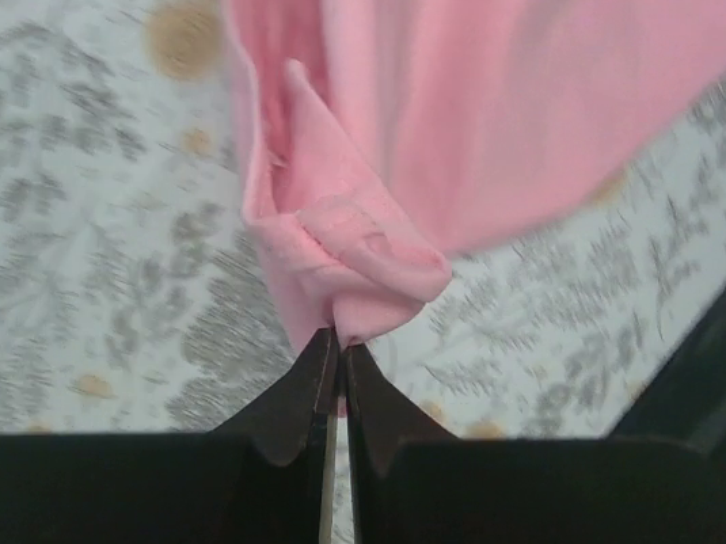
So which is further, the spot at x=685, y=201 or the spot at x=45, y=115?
spot at x=685, y=201
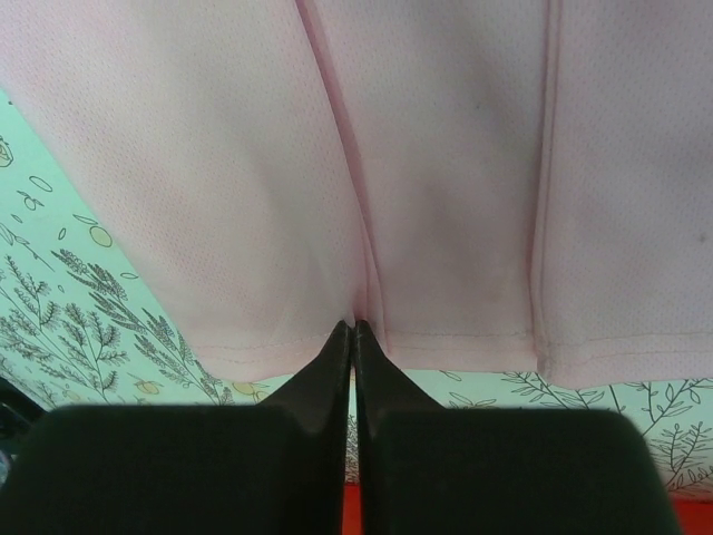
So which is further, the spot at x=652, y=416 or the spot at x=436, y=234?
spot at x=652, y=416
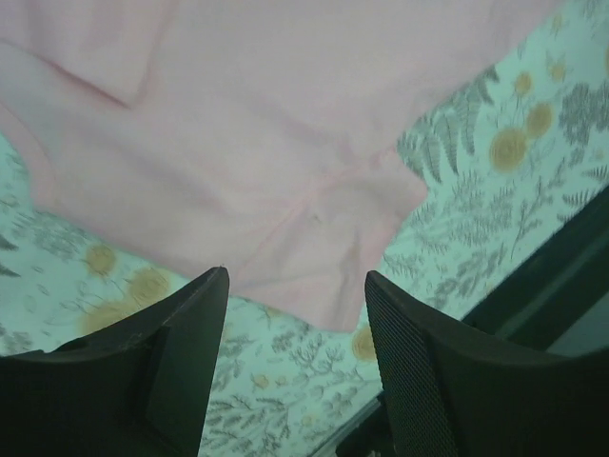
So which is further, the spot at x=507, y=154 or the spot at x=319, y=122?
spot at x=507, y=154
